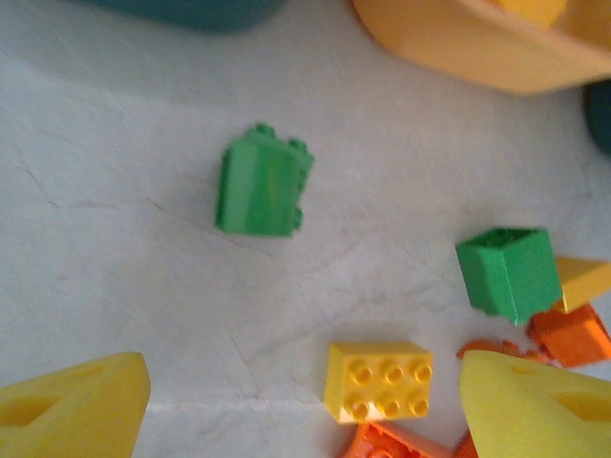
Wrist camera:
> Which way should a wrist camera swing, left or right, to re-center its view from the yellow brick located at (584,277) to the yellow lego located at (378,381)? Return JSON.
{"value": "left"}
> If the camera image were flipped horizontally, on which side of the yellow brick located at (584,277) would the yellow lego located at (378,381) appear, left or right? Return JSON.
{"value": "right"}
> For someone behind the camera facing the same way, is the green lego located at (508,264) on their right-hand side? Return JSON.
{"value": "yes"}
